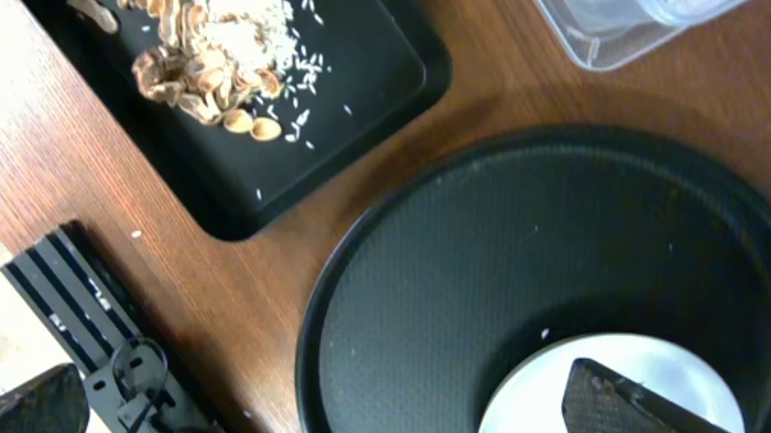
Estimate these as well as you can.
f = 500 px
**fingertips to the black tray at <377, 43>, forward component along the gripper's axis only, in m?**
0.268

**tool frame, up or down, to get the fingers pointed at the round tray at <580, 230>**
down

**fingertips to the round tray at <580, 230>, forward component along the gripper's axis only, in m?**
0.229

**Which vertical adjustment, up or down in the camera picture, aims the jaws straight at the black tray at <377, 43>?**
up

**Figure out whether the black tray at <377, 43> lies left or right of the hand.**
right

